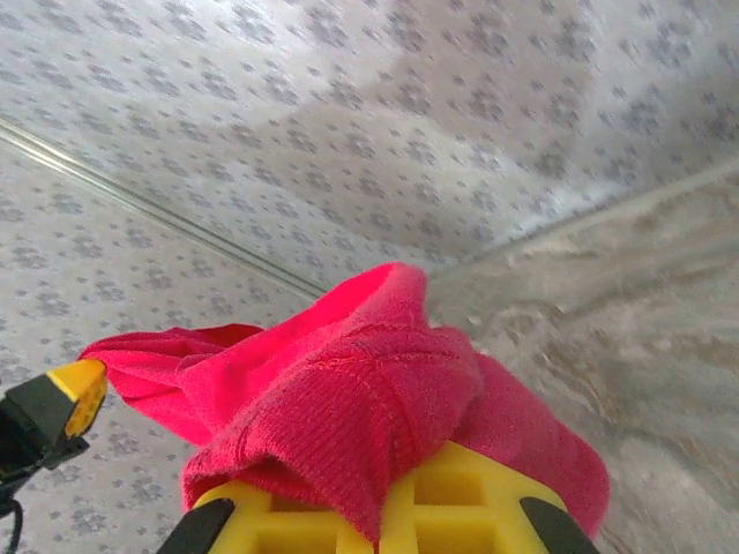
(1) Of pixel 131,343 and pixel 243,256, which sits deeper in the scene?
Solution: Pixel 243,256
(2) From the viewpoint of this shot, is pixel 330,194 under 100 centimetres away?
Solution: Yes
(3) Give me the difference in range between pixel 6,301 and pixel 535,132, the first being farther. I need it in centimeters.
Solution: 15.6 centimetres
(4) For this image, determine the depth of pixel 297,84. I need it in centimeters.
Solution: 56.7 centimetres
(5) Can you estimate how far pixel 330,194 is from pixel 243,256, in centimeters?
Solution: 30.7 centimetres
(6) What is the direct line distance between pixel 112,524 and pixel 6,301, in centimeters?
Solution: 39.0 centimetres
